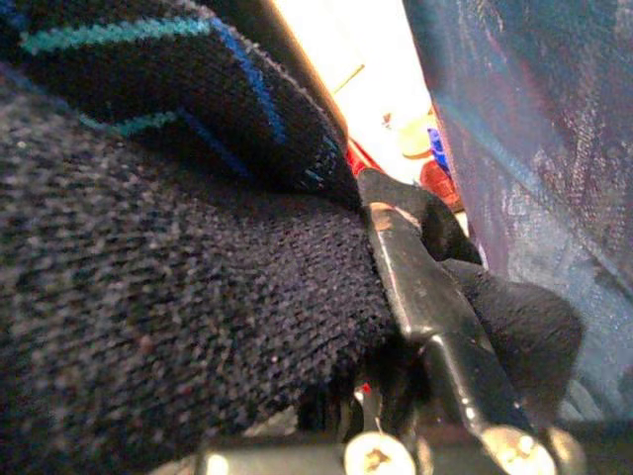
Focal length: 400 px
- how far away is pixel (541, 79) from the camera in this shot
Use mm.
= 179
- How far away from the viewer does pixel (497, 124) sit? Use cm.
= 25.5
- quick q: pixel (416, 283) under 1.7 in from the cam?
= nope
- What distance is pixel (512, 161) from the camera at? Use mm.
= 260
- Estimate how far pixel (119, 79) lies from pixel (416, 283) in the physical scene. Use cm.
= 5.2
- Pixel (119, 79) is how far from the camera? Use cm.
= 5.5
